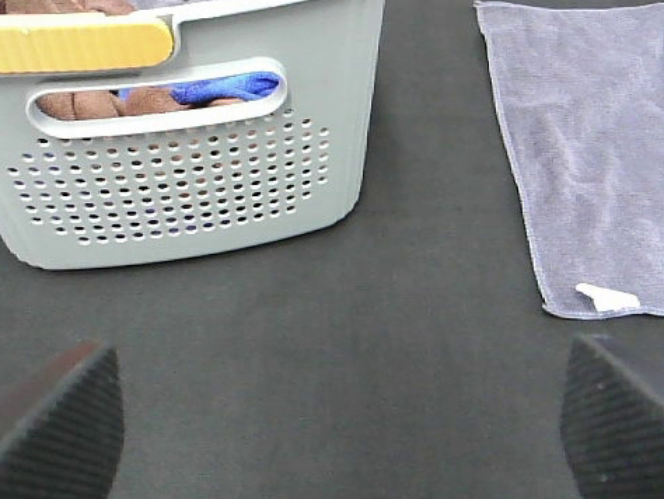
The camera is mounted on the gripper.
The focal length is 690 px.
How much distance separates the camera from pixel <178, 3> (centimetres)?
53.3 cm
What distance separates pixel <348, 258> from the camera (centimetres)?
45.2 cm
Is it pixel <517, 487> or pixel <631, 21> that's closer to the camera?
Pixel <517, 487>
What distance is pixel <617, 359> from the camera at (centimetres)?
9.9 cm
